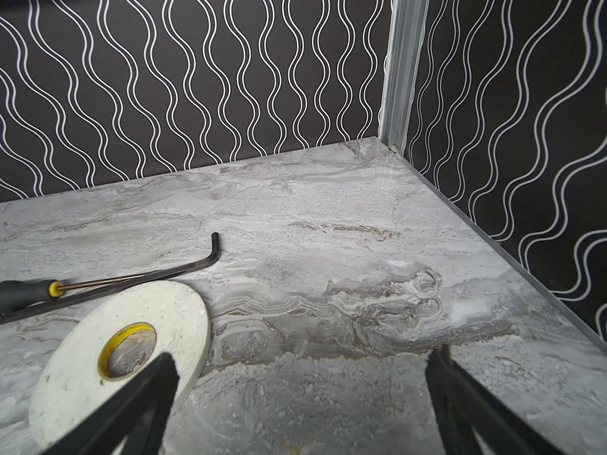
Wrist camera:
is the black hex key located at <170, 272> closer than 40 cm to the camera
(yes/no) yes
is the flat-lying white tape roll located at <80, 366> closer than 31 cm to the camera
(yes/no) yes
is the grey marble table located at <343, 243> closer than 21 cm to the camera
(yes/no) no
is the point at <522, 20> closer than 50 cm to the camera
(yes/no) yes
